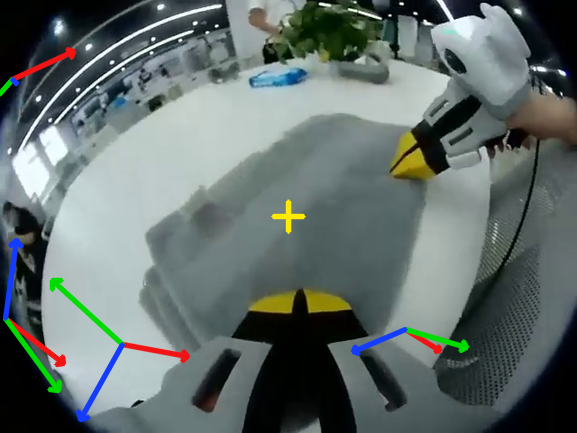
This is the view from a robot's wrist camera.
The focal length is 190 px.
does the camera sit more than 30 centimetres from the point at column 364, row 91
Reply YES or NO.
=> YES
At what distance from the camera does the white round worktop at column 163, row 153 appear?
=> ~30 centimetres
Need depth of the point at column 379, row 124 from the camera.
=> ~27 centimetres
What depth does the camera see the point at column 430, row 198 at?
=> ~17 centimetres
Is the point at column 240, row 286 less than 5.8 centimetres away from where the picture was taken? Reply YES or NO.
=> NO
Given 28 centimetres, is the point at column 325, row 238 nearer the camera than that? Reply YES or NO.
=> YES
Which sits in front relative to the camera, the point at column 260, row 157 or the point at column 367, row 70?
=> the point at column 260, row 157
